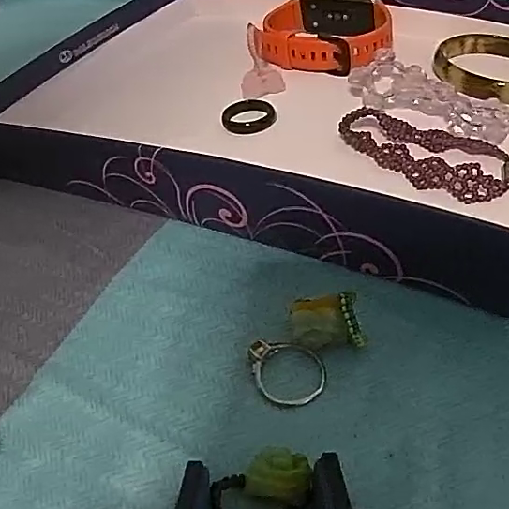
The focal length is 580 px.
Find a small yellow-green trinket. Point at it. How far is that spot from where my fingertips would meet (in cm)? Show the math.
Where the fingertips would meet: at (261, 494), depth ≈ 12.9 cm
Small yellow-green trinket: at (319, 320), depth ≈ 14.4 cm
Ahead = object depth − fingertip depth = 14.4 − 12.9 = 1.5 cm
Right of the fingertips ≈ 1.5 cm
Down from the fingertips ≈ -4.1 cm
Distance = √(ahead² + right² + down²) = √(1.5² + 1.5² + (-4.1)²) = 4.6 cm
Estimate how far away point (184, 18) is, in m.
0.32
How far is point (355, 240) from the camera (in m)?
0.16
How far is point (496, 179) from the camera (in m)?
0.18
